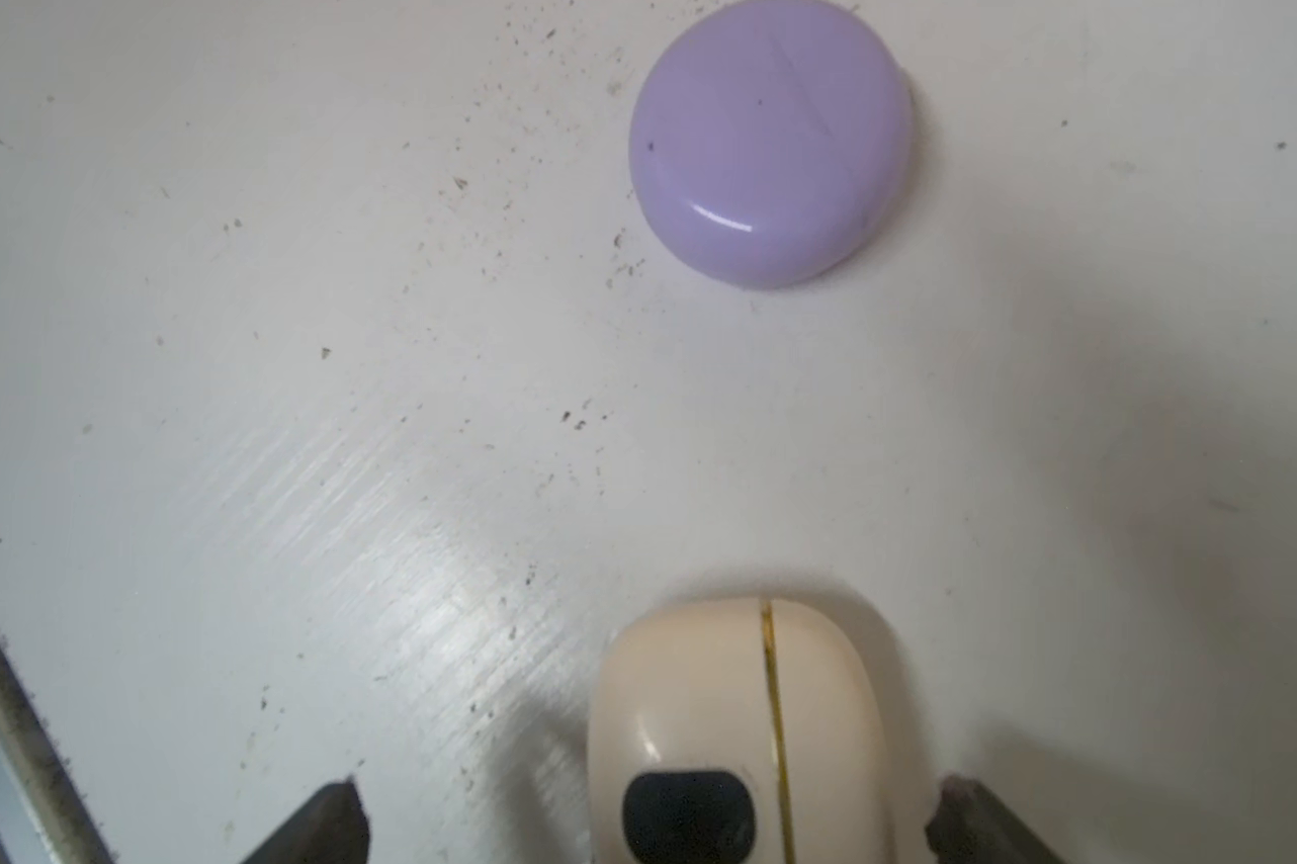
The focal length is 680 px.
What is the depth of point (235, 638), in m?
0.137
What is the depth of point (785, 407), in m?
0.126
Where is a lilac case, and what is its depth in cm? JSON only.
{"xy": [771, 142], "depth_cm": 11.3}
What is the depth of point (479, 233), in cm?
14.3
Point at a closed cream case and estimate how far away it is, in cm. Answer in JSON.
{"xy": [748, 688], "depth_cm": 9.9}
